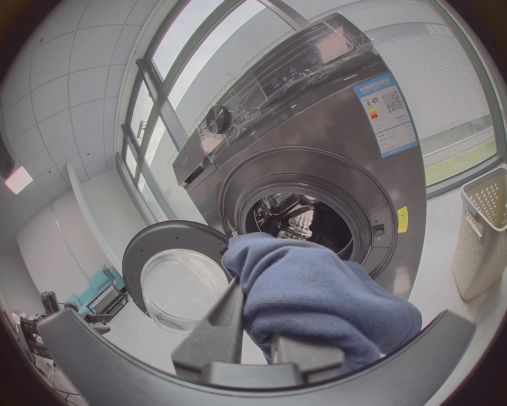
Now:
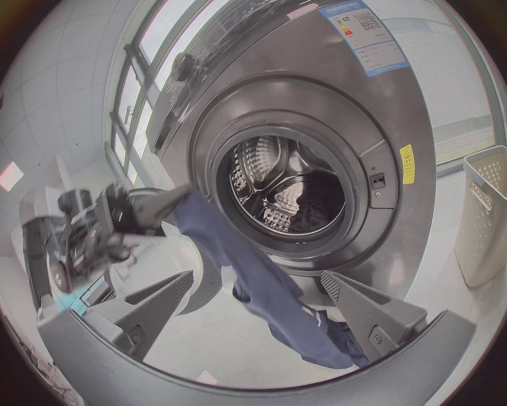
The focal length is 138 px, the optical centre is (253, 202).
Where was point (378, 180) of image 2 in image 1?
[379, 229]
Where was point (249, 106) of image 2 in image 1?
[279, 168]
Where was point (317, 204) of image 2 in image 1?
[328, 232]
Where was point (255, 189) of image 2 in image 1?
[270, 214]
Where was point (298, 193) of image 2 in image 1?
[310, 219]
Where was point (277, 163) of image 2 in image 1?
[292, 194]
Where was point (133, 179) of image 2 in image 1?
[142, 189]
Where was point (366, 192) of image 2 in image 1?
[369, 236]
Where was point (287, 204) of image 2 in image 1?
[300, 227]
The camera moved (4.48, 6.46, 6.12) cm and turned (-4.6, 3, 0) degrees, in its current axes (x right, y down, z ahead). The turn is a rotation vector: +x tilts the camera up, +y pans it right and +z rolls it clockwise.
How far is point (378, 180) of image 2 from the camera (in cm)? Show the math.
Same point in image 1: (379, 229)
Lens distortion: too large to triangulate
Depth ≈ 15.5 cm
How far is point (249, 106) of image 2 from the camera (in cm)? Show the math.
Same point in image 1: (279, 168)
Lens distortion: too large to triangulate
Depth ≈ 18.7 cm
